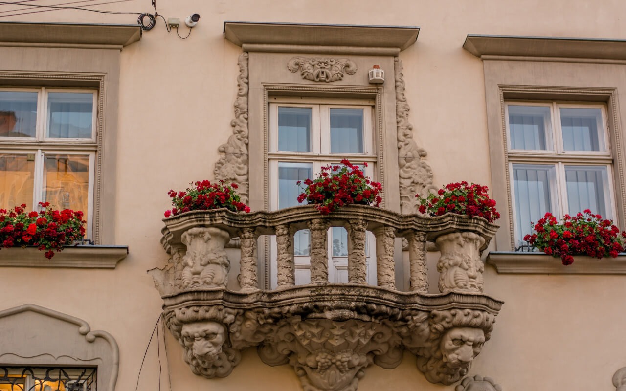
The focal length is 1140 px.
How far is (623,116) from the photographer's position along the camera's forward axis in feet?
40.3

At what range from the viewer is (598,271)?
11.5 metres

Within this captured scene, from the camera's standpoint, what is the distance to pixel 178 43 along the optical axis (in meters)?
12.1

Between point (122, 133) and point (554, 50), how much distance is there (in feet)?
15.4

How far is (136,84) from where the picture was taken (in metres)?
11.9

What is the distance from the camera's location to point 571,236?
11.4 meters

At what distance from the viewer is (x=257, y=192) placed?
11.5 meters

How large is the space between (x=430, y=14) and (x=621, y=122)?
236 centimetres

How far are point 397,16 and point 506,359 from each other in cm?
389

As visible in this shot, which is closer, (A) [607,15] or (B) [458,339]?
(B) [458,339]

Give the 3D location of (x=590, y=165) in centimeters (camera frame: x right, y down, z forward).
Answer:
(298, -32, 1227)

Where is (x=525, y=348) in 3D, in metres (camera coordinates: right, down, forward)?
(2.09, 1.50, 11.21)

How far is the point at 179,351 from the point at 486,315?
293 centimetres

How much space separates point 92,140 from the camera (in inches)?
465

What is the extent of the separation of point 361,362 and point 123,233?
105 inches

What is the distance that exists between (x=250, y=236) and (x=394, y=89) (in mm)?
2479

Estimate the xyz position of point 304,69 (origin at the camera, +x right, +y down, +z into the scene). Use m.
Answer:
(-0.09, -1.33, 11.98)

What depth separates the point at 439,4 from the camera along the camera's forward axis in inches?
494

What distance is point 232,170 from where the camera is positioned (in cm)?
1152
